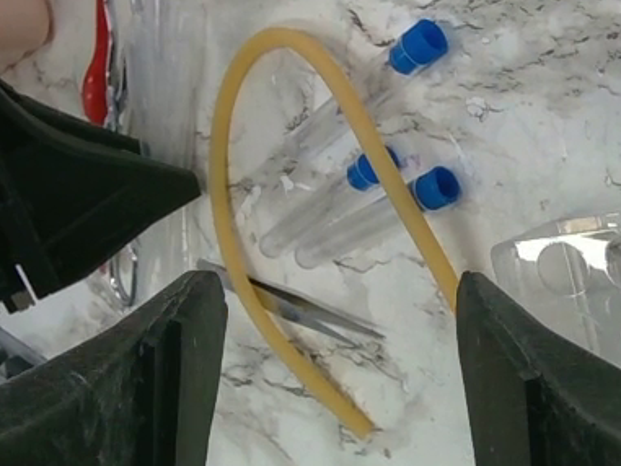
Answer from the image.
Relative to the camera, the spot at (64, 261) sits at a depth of 30.3 centimetres.
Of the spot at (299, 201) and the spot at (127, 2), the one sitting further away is the spot at (127, 2).
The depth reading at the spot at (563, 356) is 9.5 centimetres.
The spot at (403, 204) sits 23.4 centimetres from the camera.
